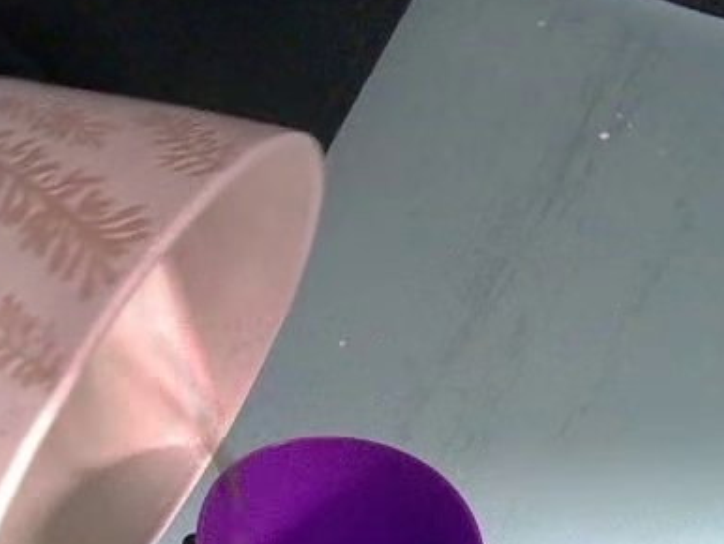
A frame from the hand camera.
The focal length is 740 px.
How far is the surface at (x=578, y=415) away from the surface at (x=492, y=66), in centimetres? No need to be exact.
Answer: 37 centimetres
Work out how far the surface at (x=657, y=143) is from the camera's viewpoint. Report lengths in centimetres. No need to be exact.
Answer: 80 centimetres
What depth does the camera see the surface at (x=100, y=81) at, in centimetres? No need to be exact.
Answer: 21 centimetres
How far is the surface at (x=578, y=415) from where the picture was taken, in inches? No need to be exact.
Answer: 30 inches
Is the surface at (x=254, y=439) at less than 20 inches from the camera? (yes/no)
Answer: no
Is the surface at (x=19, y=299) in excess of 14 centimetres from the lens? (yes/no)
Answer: no
